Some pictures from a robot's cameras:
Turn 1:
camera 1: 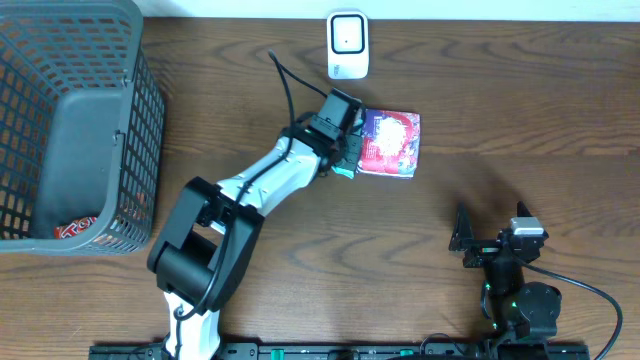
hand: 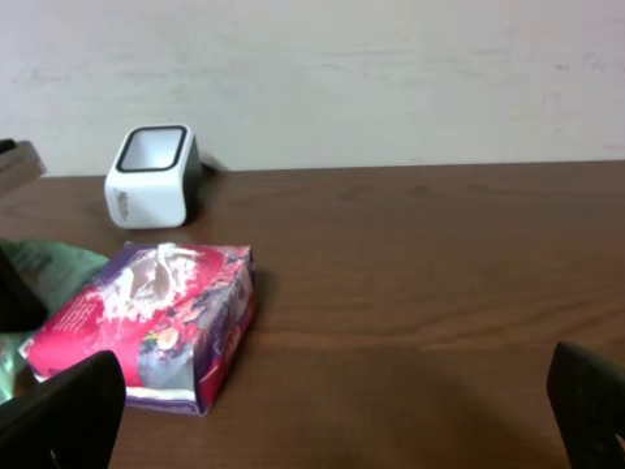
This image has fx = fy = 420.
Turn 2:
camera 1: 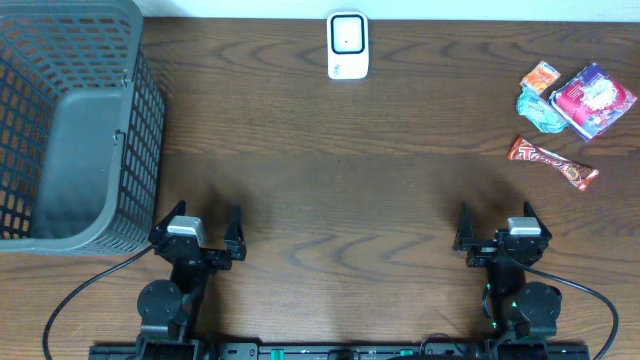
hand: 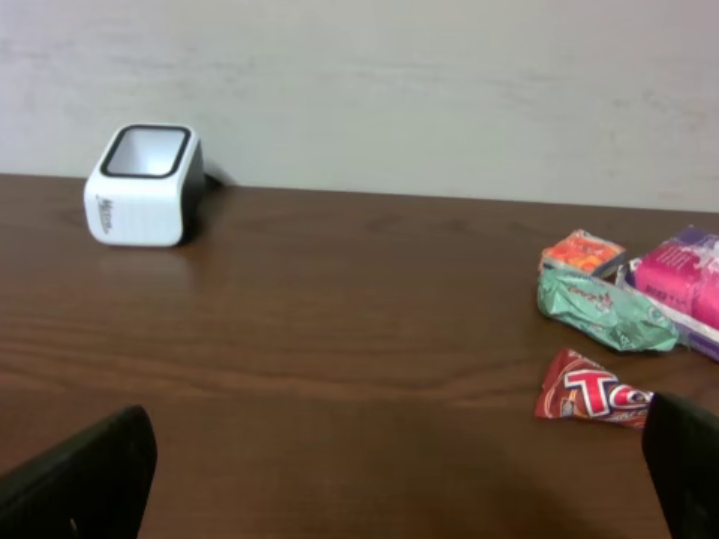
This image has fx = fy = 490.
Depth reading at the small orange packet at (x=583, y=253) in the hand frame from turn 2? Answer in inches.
17.2 inches
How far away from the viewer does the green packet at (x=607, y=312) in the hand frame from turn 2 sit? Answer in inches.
14.6 inches
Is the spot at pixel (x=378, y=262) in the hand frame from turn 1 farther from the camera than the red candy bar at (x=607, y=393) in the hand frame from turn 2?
yes
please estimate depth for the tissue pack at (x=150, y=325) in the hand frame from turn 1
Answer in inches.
10.6 inches
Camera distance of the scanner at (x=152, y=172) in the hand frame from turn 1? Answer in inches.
18.2 inches
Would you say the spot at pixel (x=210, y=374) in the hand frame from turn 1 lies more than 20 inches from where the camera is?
no
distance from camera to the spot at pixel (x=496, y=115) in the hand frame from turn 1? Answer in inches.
21.8 inches
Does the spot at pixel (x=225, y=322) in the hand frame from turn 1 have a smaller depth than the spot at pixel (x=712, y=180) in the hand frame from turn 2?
yes
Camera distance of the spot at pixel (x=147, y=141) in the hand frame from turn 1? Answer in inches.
19.8 inches
